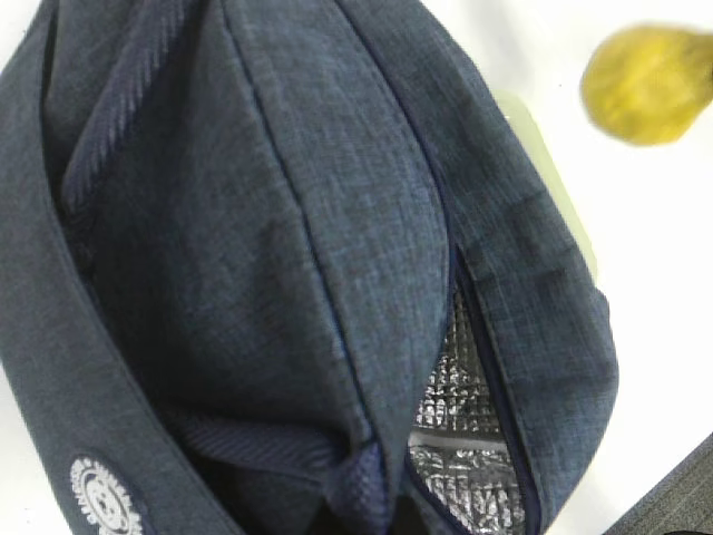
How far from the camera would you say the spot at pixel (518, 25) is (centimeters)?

approximately 43.9 cm

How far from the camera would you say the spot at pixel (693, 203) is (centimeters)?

approximately 46.2 cm

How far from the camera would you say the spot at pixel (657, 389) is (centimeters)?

approximately 40.8 cm

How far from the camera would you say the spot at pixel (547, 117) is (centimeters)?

approximately 42.9 cm

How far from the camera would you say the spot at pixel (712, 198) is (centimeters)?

approximately 47.0 cm

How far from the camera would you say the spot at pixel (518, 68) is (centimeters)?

approximately 43.0 cm

